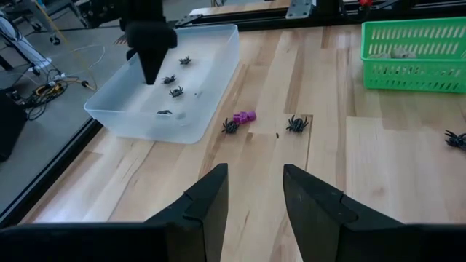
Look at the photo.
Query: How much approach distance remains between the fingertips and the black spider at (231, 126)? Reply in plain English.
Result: The forward offset of the black spider at (231, 126) from the gripper's fingertips along the gripper's pointing direction is 23.6 cm.
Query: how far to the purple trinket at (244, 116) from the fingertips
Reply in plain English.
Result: The purple trinket at (244, 116) lies roughly 24.6 cm from the fingertips.
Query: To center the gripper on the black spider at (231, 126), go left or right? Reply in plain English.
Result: Relative to my fingers, the black spider at (231, 126) is on my left.
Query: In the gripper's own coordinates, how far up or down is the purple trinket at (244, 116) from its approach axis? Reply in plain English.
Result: The up/down offset of the purple trinket at (244, 116) from the tool axis, in the gripper frame, is 4.1 cm down.
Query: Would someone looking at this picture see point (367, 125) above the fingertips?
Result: Yes.
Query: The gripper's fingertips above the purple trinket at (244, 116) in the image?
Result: No.
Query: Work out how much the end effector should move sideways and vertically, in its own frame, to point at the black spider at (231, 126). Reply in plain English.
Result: Aligning the claw with the black spider at (231, 126) in gripper coordinates takes 1.7 cm left and 5.6 cm down.
